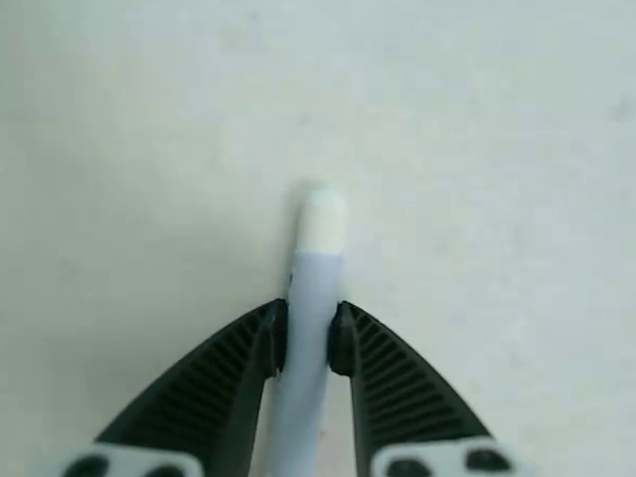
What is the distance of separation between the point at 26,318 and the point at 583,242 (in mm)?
151

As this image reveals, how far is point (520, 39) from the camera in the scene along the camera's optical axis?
0.123 m

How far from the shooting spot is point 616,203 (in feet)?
0.423

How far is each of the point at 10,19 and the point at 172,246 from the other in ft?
0.223

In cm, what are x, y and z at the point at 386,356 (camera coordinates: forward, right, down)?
(10.7, 1.5, 2.6)

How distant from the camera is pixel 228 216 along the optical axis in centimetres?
12.6

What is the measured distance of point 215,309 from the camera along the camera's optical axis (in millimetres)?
129

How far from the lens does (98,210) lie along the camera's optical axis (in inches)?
4.93

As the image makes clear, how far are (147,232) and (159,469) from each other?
0.066m

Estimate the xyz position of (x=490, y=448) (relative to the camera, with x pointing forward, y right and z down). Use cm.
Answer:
(8.0, 2.9, 3.5)

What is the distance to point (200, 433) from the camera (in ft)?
0.279

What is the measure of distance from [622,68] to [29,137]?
0.154 meters

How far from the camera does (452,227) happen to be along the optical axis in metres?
0.128

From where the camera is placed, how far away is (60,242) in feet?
0.416

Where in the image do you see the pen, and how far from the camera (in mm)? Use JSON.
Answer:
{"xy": [308, 305], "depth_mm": 128}
